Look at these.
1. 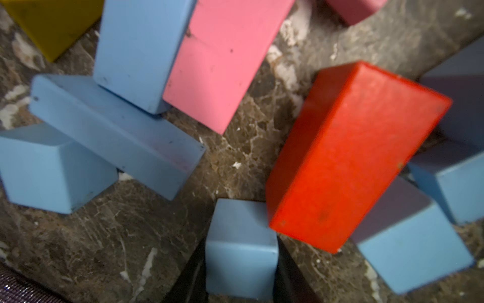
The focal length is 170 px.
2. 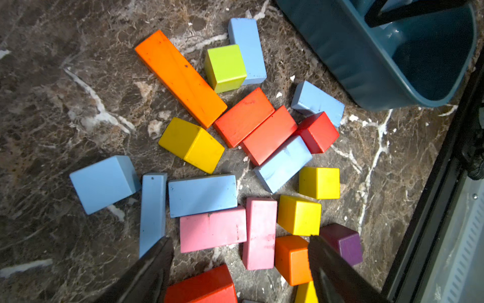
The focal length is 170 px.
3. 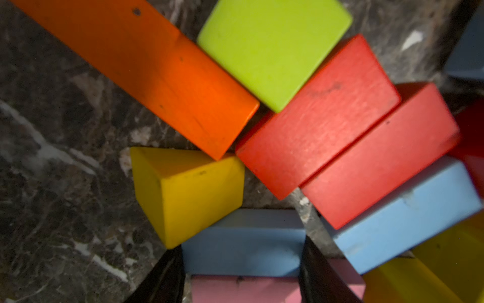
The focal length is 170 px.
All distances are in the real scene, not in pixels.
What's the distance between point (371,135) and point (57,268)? 18.9 cm.
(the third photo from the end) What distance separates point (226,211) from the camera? 8.7 cm.
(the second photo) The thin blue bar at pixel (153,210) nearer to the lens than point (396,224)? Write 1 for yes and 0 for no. 1
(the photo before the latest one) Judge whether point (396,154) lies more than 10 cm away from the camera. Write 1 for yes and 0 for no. 1
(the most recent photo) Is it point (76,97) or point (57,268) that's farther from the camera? Point (57,268).
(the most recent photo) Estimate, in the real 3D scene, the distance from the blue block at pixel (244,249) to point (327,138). 6.1 cm.
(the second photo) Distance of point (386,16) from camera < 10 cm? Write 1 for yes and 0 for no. 0
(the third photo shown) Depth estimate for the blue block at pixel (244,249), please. 8.2 cm.
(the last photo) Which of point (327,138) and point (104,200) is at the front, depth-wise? Point (327,138).
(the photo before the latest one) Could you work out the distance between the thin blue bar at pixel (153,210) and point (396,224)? 30.8 cm.
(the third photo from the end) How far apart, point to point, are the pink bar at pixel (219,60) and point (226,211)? 6.6 cm.
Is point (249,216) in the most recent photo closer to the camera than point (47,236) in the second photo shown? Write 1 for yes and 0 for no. 1
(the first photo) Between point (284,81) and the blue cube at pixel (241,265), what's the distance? 7.7 cm.
